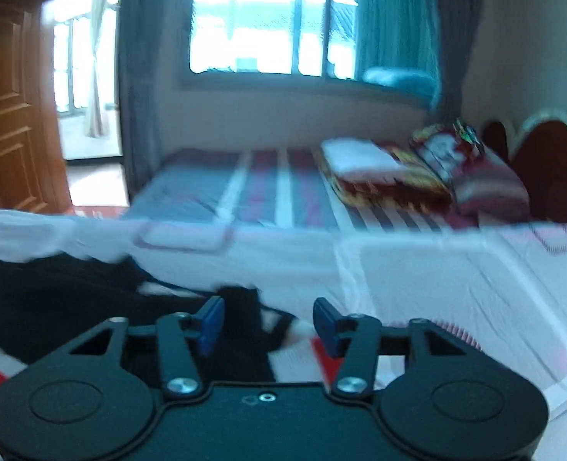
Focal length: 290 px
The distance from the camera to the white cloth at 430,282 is 25.6 cm.
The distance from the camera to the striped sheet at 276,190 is 117.3 cm.
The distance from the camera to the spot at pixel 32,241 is 25.1 cm.
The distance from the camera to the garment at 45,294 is 18.5 cm.
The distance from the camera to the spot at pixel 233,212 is 97.8 cm.
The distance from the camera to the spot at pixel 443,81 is 141.5 cm.
